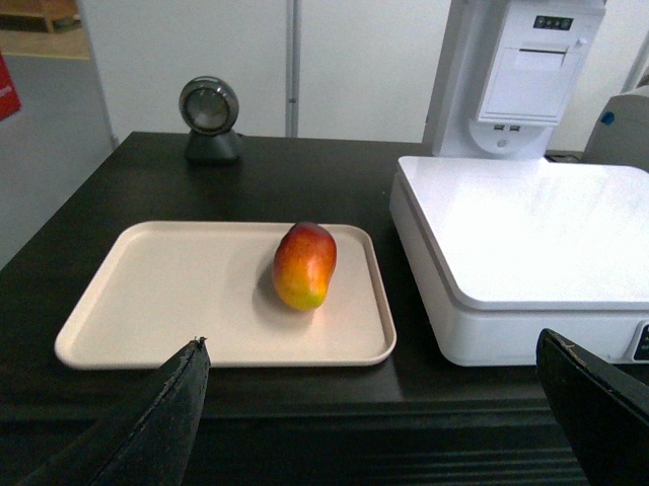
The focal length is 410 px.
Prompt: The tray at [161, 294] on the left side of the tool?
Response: yes

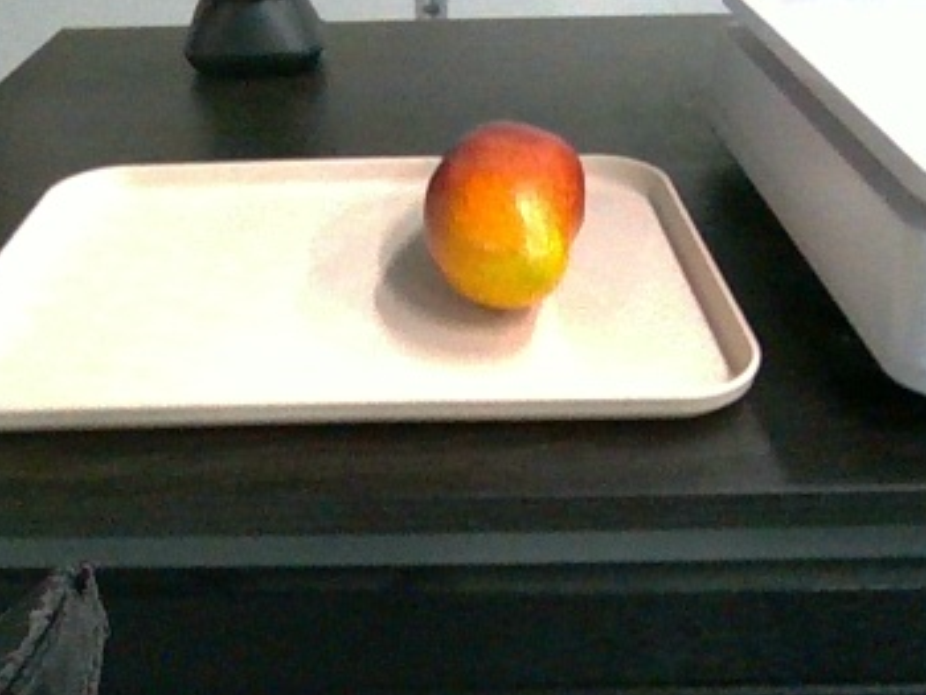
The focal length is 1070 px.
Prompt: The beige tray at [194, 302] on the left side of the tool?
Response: yes

